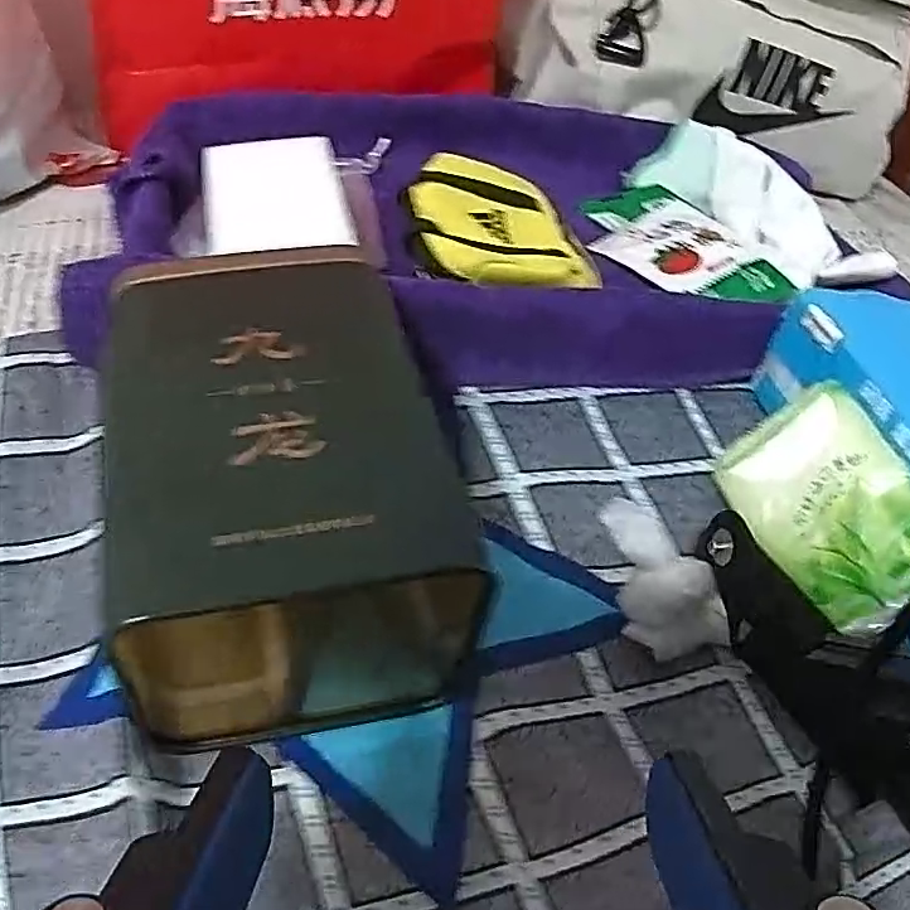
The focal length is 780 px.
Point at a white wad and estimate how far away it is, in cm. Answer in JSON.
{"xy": [663, 590], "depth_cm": 20.4}
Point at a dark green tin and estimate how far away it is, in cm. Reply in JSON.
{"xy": [272, 499], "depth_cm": 15.0}
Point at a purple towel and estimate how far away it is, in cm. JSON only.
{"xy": [575, 335], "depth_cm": 26.2}
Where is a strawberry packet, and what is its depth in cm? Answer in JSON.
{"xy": [682, 247], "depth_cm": 32.7}
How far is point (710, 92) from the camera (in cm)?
39.4
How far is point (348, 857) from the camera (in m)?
0.168
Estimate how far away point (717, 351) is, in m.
0.279
